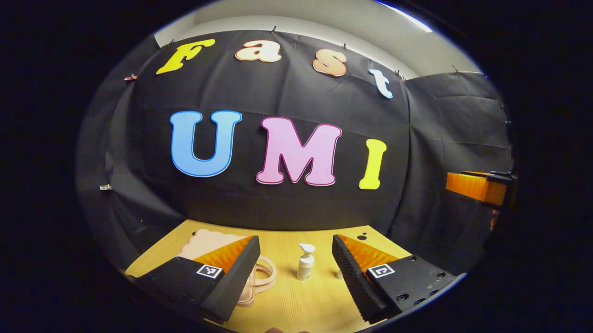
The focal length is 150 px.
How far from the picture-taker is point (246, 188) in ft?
1.96

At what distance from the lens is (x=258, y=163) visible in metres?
0.58

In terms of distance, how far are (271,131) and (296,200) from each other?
352 millimetres

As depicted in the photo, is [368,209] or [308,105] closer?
[308,105]

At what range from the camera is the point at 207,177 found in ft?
1.83

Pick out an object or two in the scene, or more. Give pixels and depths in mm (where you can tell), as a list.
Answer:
- small white pump bottle [305, 262]: 340 mm
- pale pink suitcase [208, 242]
- wooden bench [287, 305]

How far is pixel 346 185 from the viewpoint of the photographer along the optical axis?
2.284 feet

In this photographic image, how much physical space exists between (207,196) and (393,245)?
3.095 feet

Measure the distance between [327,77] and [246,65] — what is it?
1.353 feet

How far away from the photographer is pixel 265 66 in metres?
0.53

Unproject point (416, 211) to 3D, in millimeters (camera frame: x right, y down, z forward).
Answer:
(751, 307, 704)

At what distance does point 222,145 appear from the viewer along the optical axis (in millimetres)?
538

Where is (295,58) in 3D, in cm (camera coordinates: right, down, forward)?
(-2.0, -65.6, 56.4)

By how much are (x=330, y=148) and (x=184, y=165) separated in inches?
25.76

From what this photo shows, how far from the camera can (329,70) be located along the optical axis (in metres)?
0.63

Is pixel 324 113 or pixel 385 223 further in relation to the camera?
pixel 385 223

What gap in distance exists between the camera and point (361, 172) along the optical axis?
2.321 ft
